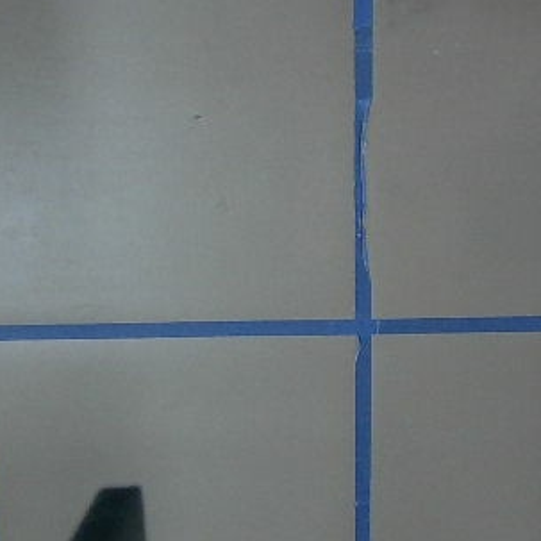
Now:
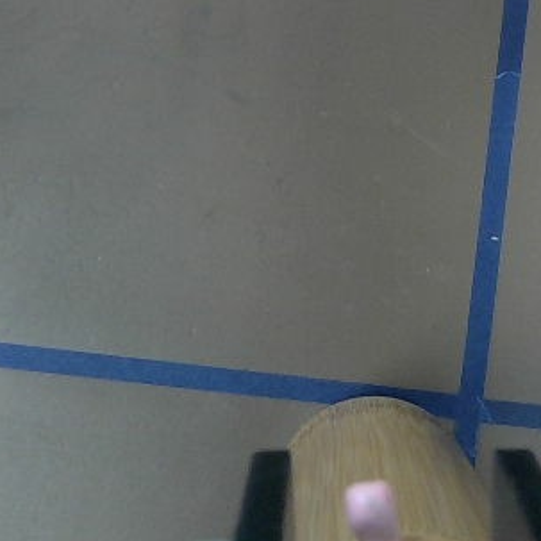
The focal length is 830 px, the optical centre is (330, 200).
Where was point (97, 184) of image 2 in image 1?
out of view
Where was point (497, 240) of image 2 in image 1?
out of view
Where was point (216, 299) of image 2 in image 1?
out of view
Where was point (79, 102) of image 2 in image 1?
out of view
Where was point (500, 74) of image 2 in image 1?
out of view
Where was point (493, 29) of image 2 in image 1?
out of view
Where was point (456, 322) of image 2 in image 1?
out of view
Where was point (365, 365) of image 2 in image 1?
out of view
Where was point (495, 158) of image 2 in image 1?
out of view
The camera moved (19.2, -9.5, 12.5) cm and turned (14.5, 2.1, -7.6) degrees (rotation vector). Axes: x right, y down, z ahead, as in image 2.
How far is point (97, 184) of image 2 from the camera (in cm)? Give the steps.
Match in image 1: out of view, so can't triangulate
Estimated depth ~ 33.1 cm
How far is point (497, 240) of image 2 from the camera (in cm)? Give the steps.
Match in image 1: out of view, so can't triangulate
Estimated depth ~ 33.4 cm
